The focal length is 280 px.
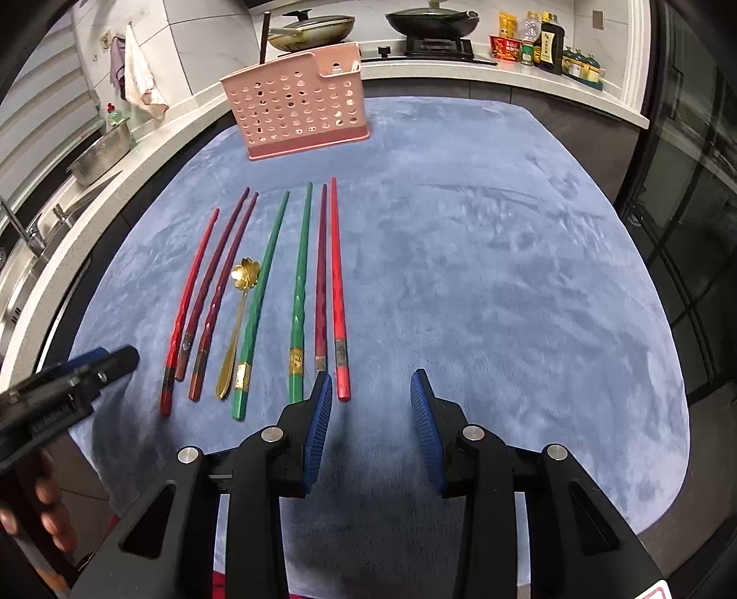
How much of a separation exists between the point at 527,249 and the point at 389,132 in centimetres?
27.0

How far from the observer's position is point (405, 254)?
0.716ft

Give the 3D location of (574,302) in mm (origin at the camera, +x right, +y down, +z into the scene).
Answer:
(153, -5, 174)

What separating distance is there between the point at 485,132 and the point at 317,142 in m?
0.245

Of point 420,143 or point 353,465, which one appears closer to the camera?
point 353,465

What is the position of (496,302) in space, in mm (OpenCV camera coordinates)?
(87, -5, 184)

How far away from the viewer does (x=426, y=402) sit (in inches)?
3.93

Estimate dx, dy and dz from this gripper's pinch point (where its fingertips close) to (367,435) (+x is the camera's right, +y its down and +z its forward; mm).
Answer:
(-3, 34, 20)

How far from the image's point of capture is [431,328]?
0.181 m

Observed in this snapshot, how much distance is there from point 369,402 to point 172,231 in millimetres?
328

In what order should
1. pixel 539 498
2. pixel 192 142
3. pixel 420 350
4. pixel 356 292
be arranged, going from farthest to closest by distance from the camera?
1. pixel 192 142
2. pixel 356 292
3. pixel 420 350
4. pixel 539 498

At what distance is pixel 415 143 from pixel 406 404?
0.318m

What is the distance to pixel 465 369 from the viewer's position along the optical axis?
163 mm

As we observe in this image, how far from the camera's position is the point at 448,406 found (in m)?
0.095

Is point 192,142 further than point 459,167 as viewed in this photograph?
Yes

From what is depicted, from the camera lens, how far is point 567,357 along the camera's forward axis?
15.4 centimetres

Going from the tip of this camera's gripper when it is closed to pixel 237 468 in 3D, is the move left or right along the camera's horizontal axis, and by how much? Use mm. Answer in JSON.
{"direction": "left", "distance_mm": 37}

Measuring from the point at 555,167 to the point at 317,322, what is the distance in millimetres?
347

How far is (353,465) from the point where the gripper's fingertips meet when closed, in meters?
0.052

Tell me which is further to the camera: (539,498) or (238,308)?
(238,308)

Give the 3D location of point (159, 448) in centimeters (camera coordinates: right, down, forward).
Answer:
(-15.9, 10.5, 15.2)

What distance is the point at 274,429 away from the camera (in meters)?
0.079

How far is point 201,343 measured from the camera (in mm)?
192

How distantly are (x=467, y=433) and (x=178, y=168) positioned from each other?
0.709 meters

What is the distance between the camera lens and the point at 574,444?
0.124 m

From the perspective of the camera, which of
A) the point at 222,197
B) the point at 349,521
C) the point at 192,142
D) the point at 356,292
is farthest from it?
the point at 192,142

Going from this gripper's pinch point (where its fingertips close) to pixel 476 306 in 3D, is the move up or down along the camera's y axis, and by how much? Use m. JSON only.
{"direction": "up", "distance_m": 0.039}
